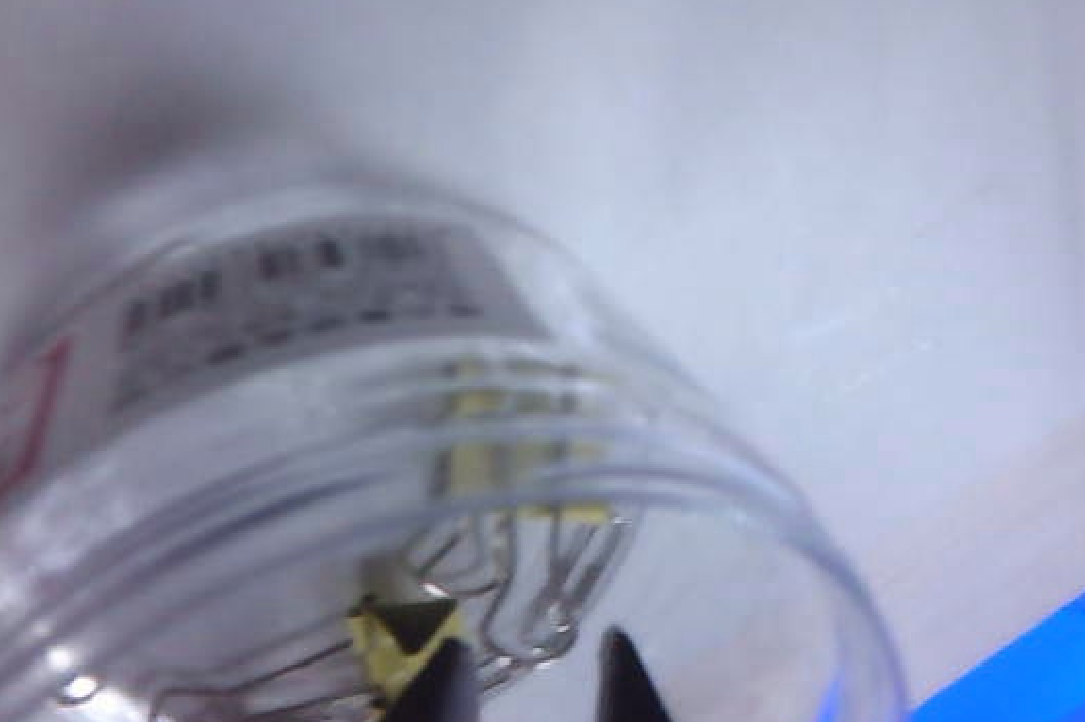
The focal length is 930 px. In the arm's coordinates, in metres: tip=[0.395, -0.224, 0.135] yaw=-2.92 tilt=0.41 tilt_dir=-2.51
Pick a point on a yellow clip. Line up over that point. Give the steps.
Yellow clip: pixel (398, 640)
Where the gripper would land: (462, 468)
Offset right in the image ≈ -0.010 m
Offset up in the image ≈ -0.024 m
Image right, in the arm's axes = (cos(yaw), sin(yaw)) = (cos(-2.92), sin(-2.92)) = (-0.976, -0.220)
Image up, in the arm's axes = (-sin(yaw), cos(yaw)) = (0.220, -0.976)
Move = offset right * image right + offset up * image up = -0.010 * (-0.976, -0.220) + (-0.024) * (0.220, -0.976) = (0.004, 0.026) m
Target = tip + move = (0.395, -0.224) + (0.004, 0.026) = (0.399, -0.198) m
Distance to move = sqrt(0.004^2 + 0.026^2) = 0.026 m
Lined up already (within 0.02 m)? 0.026 >= 0.02, so no
